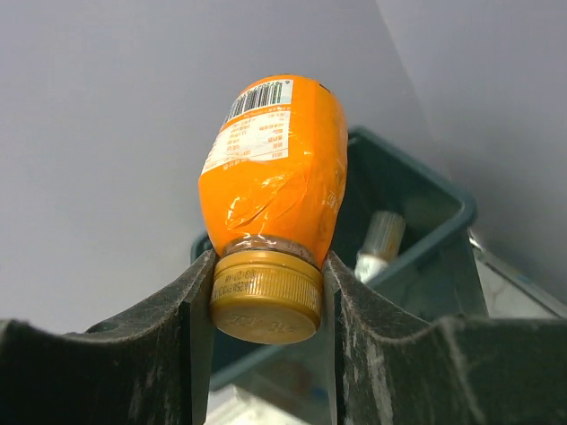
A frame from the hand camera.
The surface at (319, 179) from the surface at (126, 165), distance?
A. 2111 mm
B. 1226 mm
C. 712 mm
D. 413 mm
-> D. 413 mm
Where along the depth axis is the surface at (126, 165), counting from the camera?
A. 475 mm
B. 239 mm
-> A. 475 mm
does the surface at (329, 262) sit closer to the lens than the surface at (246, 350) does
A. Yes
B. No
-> A. Yes
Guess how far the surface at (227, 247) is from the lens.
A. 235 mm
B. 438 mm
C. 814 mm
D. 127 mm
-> D. 127 mm
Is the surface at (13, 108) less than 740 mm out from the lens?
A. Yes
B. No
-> A. Yes
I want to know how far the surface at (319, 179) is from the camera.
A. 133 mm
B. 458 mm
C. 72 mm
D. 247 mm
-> A. 133 mm
